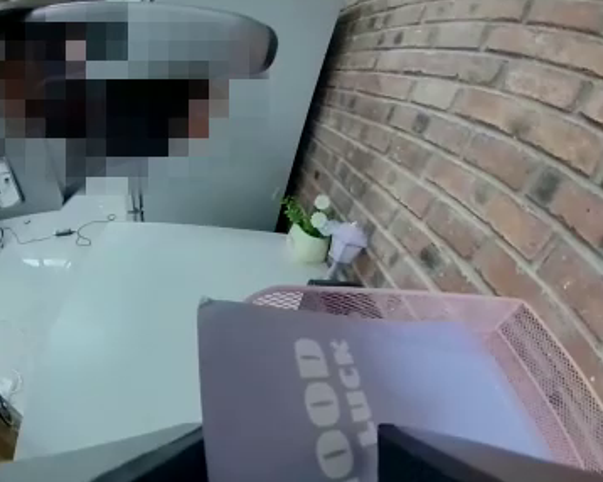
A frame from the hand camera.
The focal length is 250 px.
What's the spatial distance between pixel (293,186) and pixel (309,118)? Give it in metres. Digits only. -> 0.272
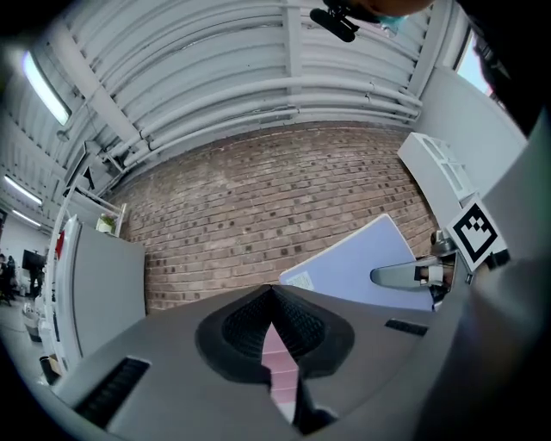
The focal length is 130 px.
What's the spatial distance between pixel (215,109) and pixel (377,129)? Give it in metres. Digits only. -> 1.781
